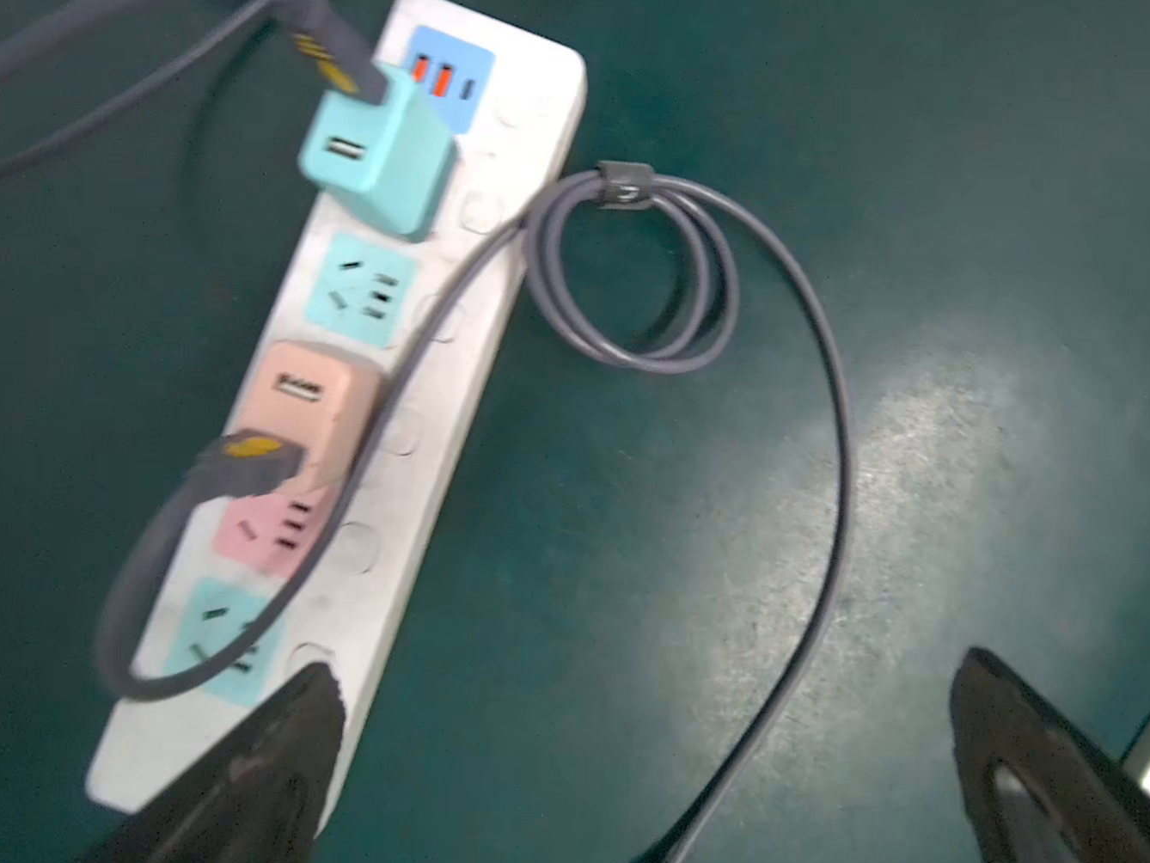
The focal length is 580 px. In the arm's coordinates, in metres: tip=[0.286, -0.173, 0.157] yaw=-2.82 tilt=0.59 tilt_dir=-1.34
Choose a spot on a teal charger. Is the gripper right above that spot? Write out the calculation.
Teal charger: at (376, 153)
Where the gripper would land: (602, 550)
Gap right in the image ≈ -0.070 m
Gap up in the image ≈ 0.121 m
Image right, in the arm's axes = (cos(yaw), sin(yaw)) = (cos(-2.82), sin(-2.82)) = (-0.949, -0.316)
Image up, in the arm's axes = (-sin(yaw), cos(yaw)) = (0.316, -0.949)
Move = gap right × image right + gap up × image up = -0.070 × (-0.949, -0.316) + 0.121 × (0.316, -0.949) = (0.105, -0.093) m
New position = tip + move = (0.286, -0.173) + (0.105, -0.093) = (0.391, -0.266) m
Distance to move = √(0.105² + (-0.093)²) = 0.140 m
Lined up (within 0.02 m)? 0.140 ≥ 0.02, so no
